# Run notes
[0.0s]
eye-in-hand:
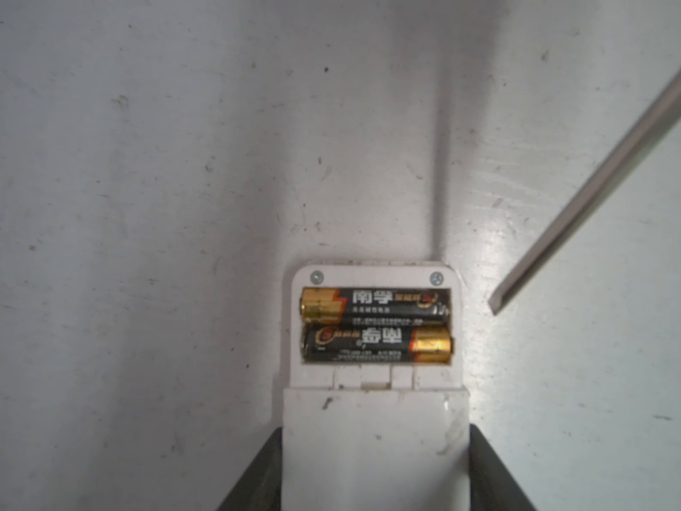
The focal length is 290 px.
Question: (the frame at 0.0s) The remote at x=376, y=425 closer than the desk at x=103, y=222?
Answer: yes

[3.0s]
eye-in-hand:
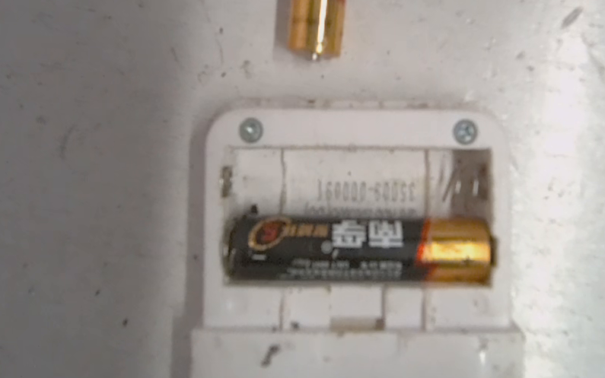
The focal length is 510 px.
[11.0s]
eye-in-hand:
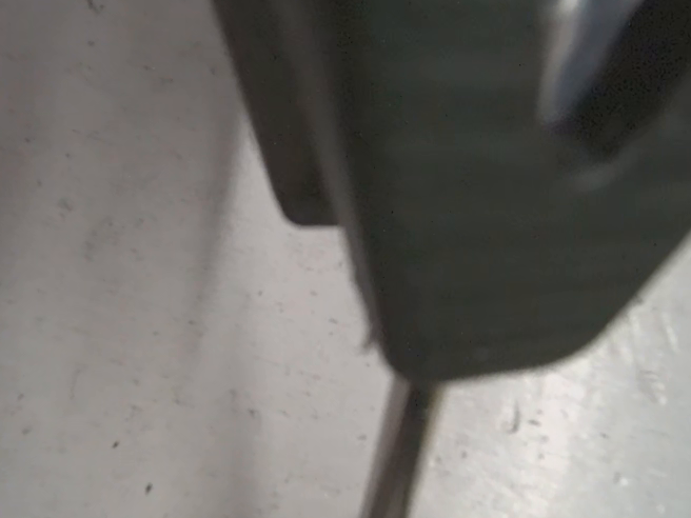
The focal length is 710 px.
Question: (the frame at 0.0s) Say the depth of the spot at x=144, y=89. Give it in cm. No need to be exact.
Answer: about 11 centimeters

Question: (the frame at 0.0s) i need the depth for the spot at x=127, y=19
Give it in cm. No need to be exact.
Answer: about 12 centimeters

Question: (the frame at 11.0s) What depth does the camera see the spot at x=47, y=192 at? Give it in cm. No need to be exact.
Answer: about 10 centimeters

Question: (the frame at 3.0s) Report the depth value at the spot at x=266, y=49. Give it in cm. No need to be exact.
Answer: about 10 centimeters

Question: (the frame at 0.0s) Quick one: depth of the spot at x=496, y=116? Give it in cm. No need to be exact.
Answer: about 10 centimeters

